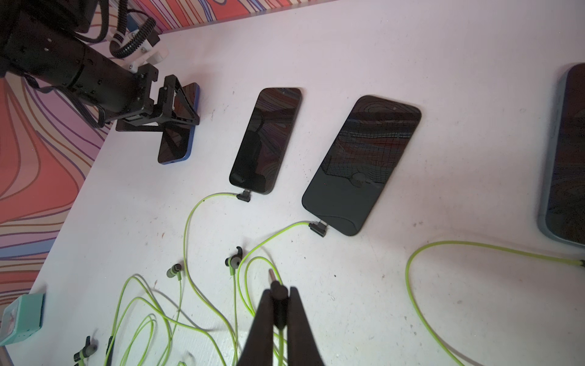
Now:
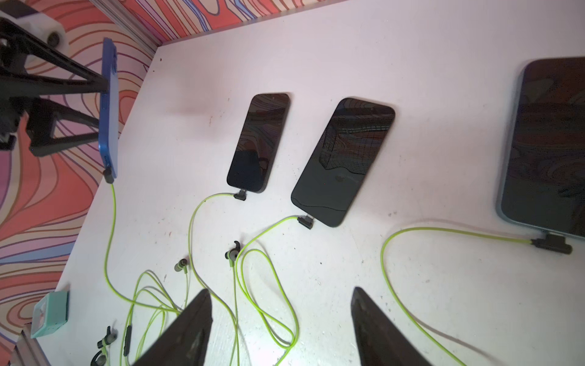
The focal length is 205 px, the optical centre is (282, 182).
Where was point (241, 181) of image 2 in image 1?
[245, 180]
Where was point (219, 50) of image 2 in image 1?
[224, 40]
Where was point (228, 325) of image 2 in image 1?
[227, 342]
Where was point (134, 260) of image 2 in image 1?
[121, 263]
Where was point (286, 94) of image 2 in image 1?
[298, 89]
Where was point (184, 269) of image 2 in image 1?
[177, 275]
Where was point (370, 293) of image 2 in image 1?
[391, 313]
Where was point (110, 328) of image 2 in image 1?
[89, 338]
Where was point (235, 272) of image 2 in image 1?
[236, 281]
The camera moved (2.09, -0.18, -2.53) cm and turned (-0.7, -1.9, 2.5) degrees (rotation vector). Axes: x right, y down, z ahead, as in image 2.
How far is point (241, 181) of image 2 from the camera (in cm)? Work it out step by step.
Match in image 1: (245, 180)
Lens distortion: small
With the camera's turn undone = (245, 180) rotated by (0.7, 1.9, -2.5) degrees = (252, 179)
Parallax in x = 252 - 241 = 11 px
Pixels from centre = 252 - 282 = -30 px
Depth = (focal length * move right - pixels from centre * move ahead) / parallax = (205 * 2.09 - (-30) * (-2.53)) / 11 = (428.45 - 75.9) / 11 = 352.55 / 11 = 32.1 cm
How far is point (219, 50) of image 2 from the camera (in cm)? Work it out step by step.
Match in image 1: (224, 40)
Lens distortion: small, but non-square pixels can throw off triangulation
Depth ≈ 44.2 cm
